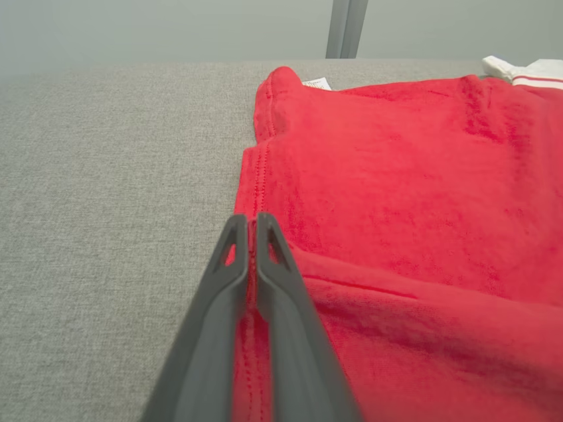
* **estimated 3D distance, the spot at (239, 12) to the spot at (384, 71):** 391 mm
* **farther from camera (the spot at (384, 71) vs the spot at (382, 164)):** the spot at (384, 71)
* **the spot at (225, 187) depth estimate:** 206 mm
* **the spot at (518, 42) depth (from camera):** 729 mm
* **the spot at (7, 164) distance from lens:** 212 mm
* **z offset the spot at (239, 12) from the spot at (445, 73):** 248 mm
